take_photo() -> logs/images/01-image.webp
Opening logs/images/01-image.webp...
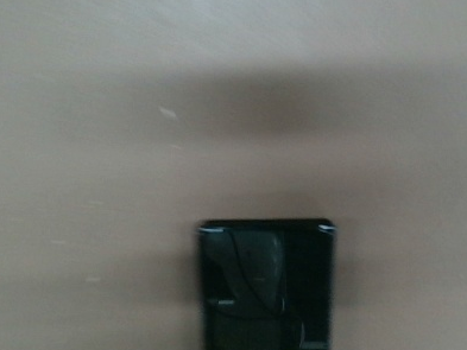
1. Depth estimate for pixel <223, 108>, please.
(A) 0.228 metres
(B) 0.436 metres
(A) 0.228 metres
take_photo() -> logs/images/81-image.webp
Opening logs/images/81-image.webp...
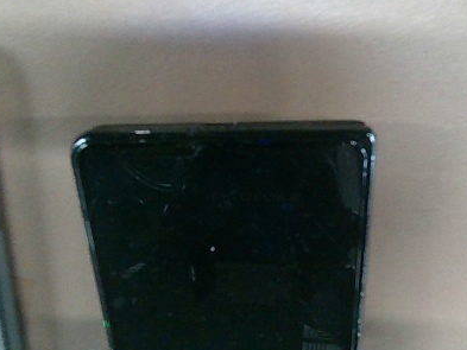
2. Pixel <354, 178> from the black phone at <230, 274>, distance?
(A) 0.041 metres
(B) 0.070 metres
(A) 0.041 metres
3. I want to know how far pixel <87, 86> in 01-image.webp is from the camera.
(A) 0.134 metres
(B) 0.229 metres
(B) 0.229 metres
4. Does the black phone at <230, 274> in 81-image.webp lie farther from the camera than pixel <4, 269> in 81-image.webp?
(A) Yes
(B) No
(B) No
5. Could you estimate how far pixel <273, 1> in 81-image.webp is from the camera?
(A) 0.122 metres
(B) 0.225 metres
(A) 0.122 metres
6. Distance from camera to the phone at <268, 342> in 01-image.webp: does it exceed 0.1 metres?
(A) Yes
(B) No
(A) Yes
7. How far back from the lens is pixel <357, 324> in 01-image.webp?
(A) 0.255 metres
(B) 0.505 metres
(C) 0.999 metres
(A) 0.255 metres
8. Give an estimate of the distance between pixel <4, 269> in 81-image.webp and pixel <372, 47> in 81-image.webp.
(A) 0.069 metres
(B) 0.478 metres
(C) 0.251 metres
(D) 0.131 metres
(D) 0.131 metres
